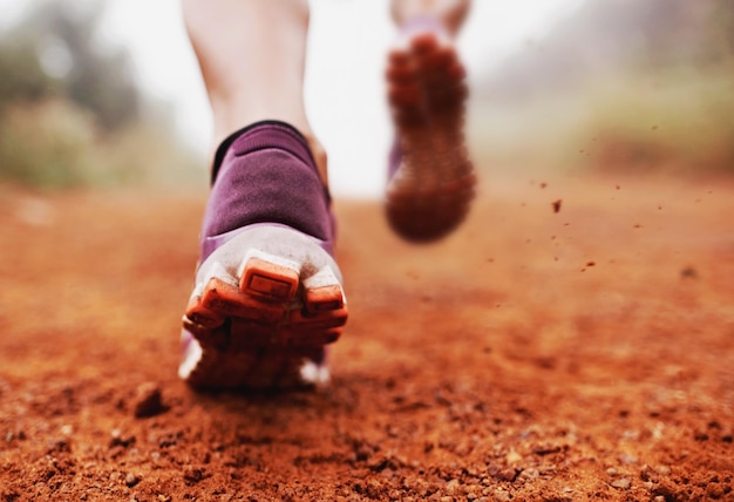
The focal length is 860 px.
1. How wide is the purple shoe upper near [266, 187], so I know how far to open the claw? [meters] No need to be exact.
0.07
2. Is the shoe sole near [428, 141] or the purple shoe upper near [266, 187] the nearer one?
purple shoe upper
